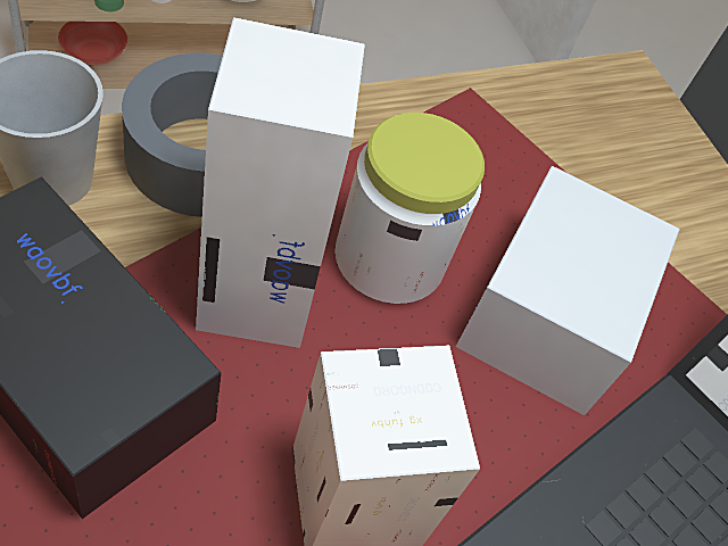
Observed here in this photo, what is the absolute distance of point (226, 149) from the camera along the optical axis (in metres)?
0.416

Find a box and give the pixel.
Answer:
(381, 447)

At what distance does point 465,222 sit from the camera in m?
0.539

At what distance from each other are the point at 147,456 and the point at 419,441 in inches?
6.43

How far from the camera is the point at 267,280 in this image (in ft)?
1.642

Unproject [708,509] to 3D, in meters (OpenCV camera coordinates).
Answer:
(0.209, 0.144, 0.533)

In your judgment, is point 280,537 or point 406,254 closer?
point 280,537

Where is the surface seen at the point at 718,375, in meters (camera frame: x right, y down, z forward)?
(0.227, 0.066, 0.562)

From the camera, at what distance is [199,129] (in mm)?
653

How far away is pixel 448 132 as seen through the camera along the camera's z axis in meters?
0.537

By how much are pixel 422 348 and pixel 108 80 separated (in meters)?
1.483

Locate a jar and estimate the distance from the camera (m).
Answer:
(408, 206), 0.510 m

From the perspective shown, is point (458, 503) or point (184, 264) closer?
point (458, 503)

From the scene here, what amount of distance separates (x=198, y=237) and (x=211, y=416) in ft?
0.463

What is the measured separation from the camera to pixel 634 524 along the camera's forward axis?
0.519 metres

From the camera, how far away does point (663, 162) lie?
2.389 ft

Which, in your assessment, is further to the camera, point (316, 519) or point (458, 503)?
point (458, 503)

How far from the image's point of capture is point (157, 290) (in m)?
0.564

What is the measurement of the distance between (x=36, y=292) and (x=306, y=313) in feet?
0.505
